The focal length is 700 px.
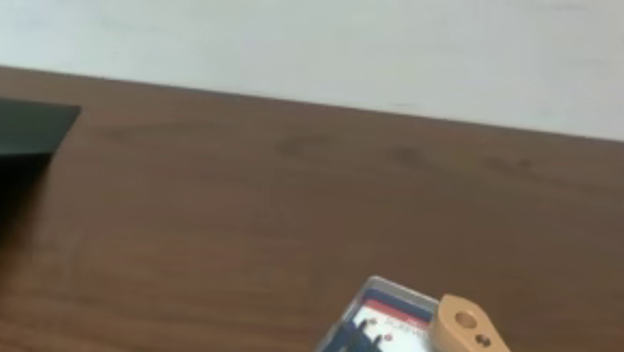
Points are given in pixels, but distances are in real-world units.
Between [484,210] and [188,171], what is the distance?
0.682ft

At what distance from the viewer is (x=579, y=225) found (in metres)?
0.504

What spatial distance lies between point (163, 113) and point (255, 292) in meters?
0.230

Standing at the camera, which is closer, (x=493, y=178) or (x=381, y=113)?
(x=493, y=178)

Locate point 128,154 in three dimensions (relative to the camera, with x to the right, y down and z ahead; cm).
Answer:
(-13.3, -1.5, 49.6)

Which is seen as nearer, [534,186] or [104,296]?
[104,296]

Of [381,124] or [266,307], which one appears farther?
[381,124]

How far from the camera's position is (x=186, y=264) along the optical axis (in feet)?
1.304

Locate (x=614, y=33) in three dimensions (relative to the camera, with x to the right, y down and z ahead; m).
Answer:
(0.234, -0.111, 0.578)

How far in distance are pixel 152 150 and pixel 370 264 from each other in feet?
0.612

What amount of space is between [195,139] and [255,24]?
0.368 feet

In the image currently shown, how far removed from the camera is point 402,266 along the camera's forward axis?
0.431 m

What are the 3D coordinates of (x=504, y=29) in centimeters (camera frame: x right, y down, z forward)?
(14.9, -11.5, 57.4)

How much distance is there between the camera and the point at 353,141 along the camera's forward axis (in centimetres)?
56.4

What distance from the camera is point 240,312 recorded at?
1.218ft

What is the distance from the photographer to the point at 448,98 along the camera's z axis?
60.2 cm

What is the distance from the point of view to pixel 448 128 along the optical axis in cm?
61.4

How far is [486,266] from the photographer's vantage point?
442mm

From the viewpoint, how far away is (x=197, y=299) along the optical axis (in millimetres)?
374

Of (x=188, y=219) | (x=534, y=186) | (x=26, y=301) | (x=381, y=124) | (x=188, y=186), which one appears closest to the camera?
(x=26, y=301)

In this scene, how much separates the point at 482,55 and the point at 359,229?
0.212m

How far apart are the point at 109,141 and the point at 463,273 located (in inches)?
10.43

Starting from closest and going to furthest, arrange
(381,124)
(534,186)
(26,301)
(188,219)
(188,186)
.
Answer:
(26,301) → (188,219) → (188,186) → (534,186) → (381,124)
